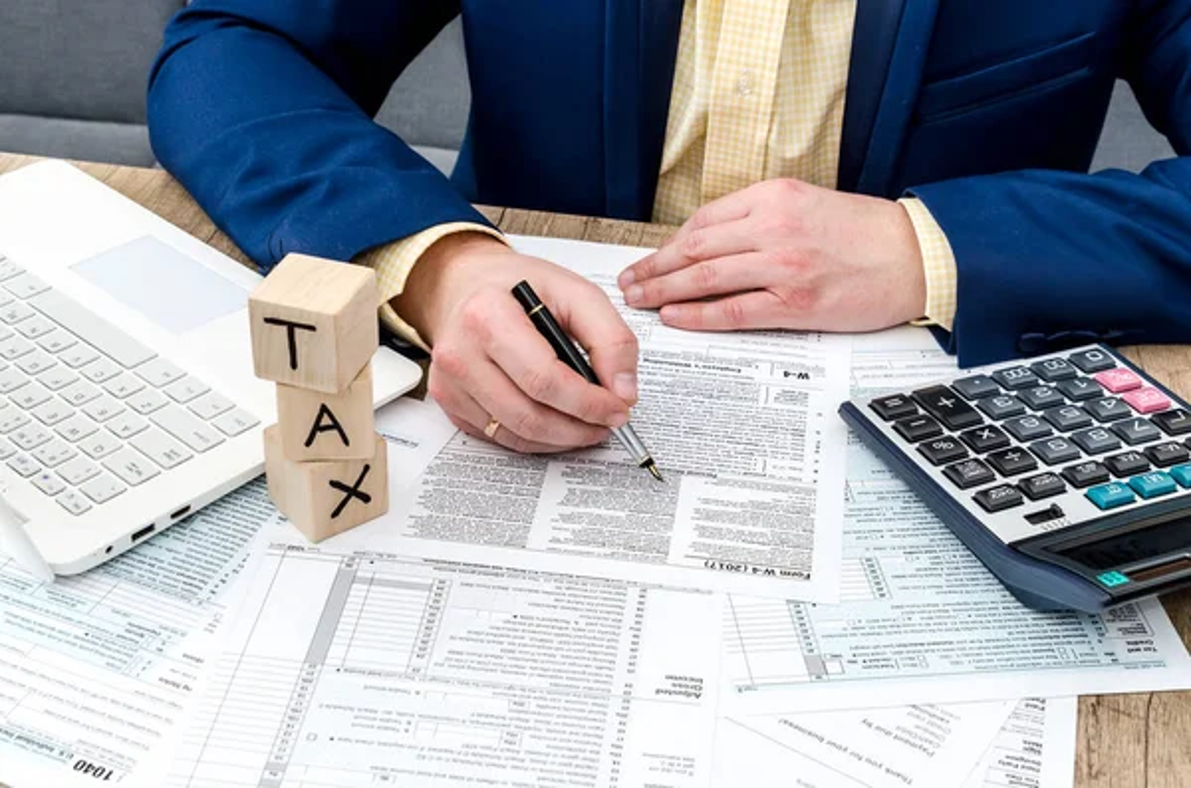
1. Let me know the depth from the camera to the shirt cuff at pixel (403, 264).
Roughly 37.9 inches
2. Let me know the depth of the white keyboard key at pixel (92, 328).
Roughly 36.2 inches
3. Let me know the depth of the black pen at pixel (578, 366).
Roughly 34.3 inches
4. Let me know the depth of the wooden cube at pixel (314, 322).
Roughly 30.0 inches
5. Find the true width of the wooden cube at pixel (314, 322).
Roughly 2.1 inches
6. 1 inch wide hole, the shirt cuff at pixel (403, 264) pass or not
No
